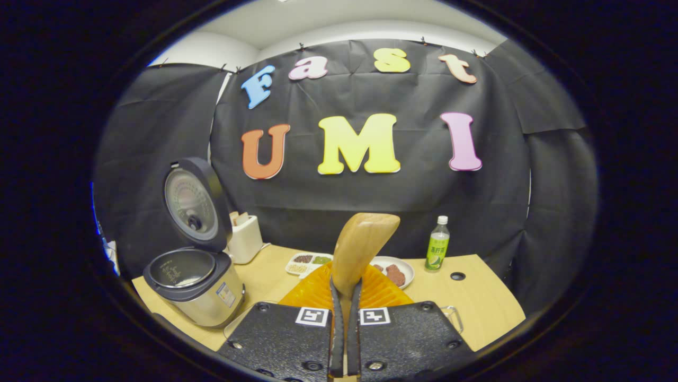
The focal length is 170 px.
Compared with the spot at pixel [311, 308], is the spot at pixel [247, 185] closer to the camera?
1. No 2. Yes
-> 1. No
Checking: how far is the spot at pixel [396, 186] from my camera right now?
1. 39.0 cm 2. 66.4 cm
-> 2. 66.4 cm
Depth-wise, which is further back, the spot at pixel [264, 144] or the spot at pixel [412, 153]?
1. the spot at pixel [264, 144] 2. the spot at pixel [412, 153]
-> 1. the spot at pixel [264, 144]
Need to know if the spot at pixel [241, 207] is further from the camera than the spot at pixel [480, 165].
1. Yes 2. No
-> 1. Yes
